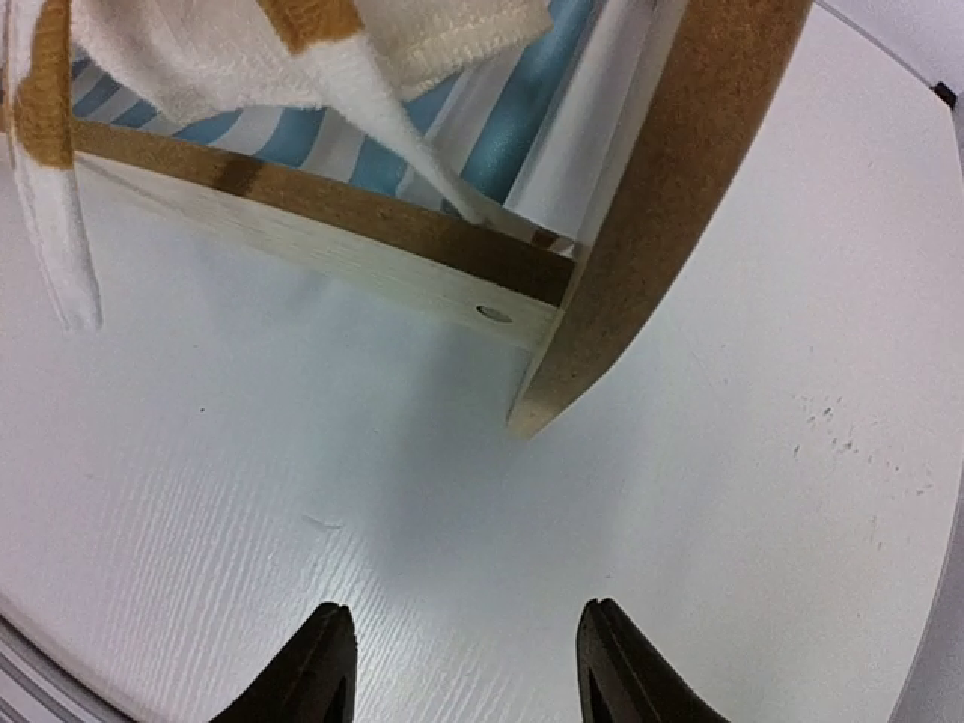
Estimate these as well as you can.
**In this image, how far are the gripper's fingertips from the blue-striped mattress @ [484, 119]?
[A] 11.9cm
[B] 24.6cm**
[B]

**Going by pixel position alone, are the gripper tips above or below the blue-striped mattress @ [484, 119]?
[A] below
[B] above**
[A]

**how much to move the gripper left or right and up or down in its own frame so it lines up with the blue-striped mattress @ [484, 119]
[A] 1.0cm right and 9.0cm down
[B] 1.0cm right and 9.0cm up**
[B]

